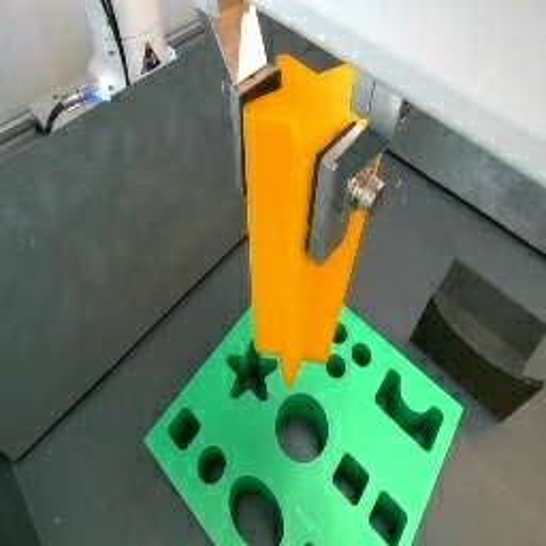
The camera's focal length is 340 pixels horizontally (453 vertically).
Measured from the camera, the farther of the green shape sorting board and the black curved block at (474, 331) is the black curved block.
